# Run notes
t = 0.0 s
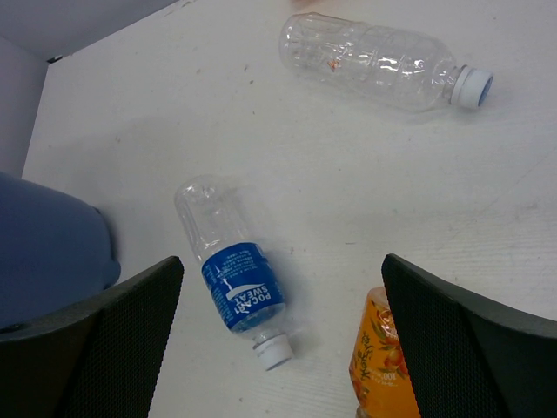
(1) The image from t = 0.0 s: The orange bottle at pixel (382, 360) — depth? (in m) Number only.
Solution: 0.229
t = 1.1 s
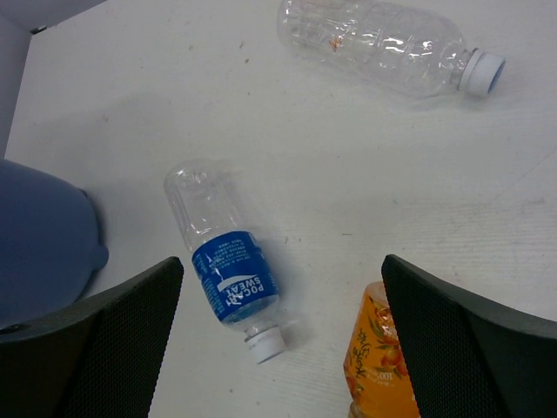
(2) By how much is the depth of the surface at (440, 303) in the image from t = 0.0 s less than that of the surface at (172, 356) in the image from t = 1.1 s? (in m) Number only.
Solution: 0.289
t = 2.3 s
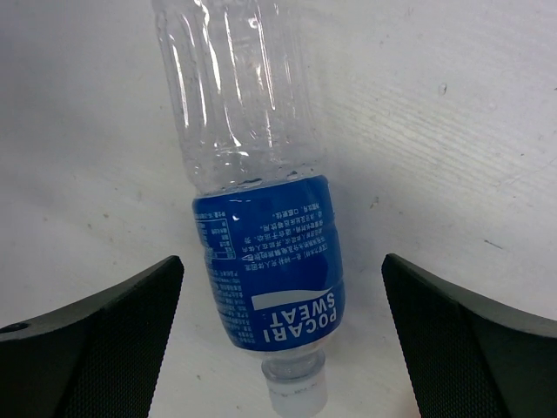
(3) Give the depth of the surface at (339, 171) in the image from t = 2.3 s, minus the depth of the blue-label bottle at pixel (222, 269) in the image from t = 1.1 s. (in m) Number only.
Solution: -0.114
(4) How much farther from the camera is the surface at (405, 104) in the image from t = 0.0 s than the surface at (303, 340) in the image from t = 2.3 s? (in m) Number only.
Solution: 0.192
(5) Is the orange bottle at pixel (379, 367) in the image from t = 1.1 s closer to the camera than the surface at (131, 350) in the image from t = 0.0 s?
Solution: nope
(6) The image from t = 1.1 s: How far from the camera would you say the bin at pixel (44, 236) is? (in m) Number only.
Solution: 0.389
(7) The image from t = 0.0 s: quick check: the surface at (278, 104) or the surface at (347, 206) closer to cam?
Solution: surface at (347, 206)
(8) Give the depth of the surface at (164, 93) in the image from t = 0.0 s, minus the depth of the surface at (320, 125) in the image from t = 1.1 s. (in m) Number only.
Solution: 0.175
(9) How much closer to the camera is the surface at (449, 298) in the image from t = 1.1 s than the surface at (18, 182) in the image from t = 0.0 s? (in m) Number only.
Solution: 0.311
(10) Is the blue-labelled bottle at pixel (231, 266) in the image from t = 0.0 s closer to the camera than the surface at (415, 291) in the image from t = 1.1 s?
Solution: nope
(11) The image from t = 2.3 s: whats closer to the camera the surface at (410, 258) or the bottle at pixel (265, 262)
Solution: bottle at pixel (265, 262)
